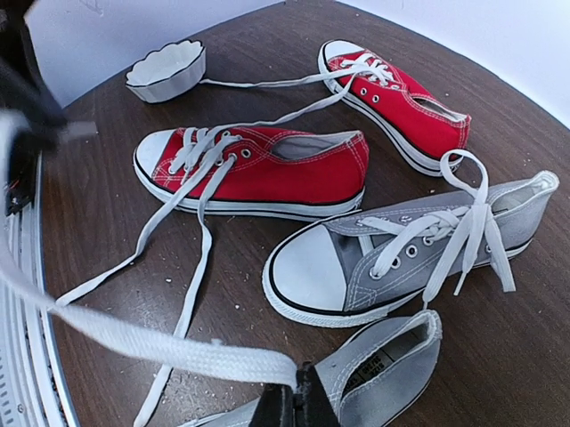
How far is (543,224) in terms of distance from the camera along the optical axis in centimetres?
23.8

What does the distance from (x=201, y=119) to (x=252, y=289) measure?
0.807ft

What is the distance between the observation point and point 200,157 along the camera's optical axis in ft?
0.92

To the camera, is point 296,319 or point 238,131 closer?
point 296,319

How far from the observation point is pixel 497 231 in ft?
0.57

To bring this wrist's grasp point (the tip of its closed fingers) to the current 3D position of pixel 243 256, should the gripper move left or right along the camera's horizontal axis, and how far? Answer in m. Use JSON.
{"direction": "left", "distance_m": 0.043}

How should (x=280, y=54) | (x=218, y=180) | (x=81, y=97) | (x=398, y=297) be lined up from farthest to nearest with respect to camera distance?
(x=81, y=97) → (x=280, y=54) → (x=218, y=180) → (x=398, y=297)

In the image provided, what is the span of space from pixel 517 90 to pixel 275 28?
45.6cm

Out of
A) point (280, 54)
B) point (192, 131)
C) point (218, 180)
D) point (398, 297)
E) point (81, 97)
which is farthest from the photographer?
point (81, 97)

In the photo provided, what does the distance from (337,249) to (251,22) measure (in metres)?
0.56

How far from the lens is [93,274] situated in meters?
0.27

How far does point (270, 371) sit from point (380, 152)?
28.1 centimetres

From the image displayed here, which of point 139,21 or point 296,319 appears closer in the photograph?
point 296,319

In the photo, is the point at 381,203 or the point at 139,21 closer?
the point at 381,203

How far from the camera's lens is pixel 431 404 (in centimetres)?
17.7

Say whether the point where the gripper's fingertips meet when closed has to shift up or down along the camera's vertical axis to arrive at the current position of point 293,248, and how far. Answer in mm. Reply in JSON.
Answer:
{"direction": "up", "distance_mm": 28}

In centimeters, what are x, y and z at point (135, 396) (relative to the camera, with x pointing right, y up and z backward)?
(-13.1, -15.8, -20.1)

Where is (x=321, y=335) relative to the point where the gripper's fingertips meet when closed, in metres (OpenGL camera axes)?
(0.023, -0.042, -0.128)

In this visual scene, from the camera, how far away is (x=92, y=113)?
1.482ft

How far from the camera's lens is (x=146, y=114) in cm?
41.3

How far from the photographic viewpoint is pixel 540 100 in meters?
0.34

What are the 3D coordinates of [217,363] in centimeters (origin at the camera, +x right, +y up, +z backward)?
(-1.9, -4.1, -7.3)

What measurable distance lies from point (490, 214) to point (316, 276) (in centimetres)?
12.8

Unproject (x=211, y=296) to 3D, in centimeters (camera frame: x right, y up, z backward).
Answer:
(-6.7, -7.3, -24.7)

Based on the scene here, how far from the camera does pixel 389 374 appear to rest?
157 mm

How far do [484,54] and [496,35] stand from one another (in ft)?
0.15

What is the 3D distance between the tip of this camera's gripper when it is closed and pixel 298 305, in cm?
10.6
